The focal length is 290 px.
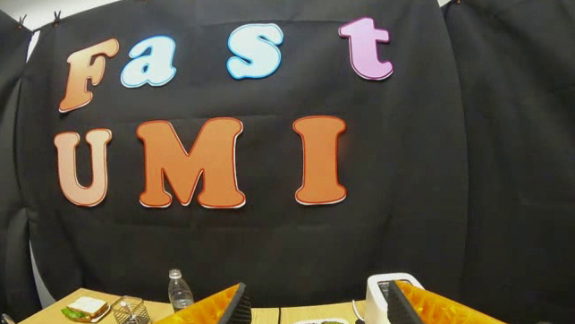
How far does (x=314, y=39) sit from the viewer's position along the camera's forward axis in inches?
36.47

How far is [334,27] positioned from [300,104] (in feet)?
1.233

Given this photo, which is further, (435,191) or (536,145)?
(435,191)

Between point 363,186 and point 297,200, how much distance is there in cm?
21.4

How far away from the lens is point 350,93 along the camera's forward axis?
0.906 metres

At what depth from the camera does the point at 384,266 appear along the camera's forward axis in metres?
0.857

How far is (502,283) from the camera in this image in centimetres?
65.7

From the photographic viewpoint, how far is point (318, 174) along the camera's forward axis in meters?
0.877

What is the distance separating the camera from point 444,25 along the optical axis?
0.946 metres

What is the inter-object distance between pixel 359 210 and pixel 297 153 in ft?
0.924

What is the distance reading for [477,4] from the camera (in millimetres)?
817

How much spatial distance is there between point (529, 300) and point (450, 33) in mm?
1199

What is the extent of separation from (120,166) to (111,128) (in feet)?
0.515

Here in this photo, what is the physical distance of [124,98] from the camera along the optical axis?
0.885m

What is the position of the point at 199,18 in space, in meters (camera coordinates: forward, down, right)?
(0.940, -0.620, -0.350)

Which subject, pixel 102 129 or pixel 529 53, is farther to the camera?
pixel 102 129

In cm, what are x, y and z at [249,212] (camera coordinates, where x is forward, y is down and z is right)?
(86.5, 17.6, -11.7)

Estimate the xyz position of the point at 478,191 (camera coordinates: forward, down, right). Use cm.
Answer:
(81.9, 11.9, 65.1)

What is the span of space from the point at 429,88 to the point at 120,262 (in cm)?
131.5

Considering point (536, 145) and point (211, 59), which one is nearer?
point (536, 145)

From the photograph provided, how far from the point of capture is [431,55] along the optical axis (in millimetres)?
927
